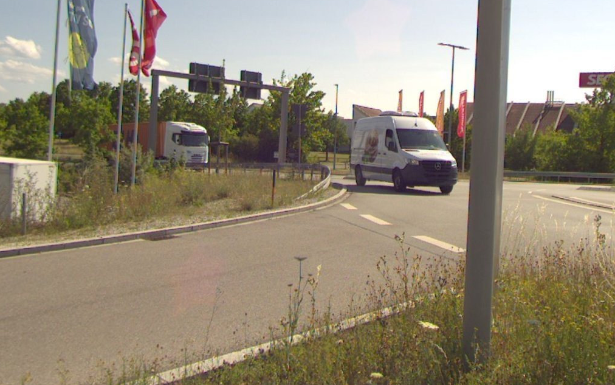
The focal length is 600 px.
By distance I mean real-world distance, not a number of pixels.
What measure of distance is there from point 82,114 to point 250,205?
20.1 m

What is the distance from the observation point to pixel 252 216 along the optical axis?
11.2 meters

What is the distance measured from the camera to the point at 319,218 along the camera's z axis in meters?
11.1

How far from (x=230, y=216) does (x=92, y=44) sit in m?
10.4

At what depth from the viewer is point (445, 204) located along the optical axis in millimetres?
14125

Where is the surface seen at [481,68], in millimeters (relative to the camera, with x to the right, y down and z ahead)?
(980, -671, 3316)

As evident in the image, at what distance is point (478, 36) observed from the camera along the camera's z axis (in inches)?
130

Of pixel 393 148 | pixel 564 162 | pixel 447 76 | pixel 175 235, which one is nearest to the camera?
pixel 175 235

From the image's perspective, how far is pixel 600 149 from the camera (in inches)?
2004

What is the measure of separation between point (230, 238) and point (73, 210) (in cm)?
409

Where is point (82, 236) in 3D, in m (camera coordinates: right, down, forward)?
(-3.13, 0.57, 8.45)

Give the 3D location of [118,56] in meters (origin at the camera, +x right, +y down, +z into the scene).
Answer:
(-7.84, -5.42, 24.45)

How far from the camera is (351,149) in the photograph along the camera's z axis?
24117 millimetres

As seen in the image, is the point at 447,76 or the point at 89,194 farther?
the point at 447,76

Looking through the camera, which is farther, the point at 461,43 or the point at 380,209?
the point at 380,209

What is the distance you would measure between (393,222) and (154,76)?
34.1m

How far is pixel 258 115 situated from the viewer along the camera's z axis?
66.3 metres

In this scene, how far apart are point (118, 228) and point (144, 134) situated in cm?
4335

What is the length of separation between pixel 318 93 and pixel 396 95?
13.1m

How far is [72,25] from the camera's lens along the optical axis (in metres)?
17.5

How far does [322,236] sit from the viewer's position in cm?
916

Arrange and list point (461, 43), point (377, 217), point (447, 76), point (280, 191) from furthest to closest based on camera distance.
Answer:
point (447, 76)
point (280, 191)
point (377, 217)
point (461, 43)

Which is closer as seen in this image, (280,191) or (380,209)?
(380,209)
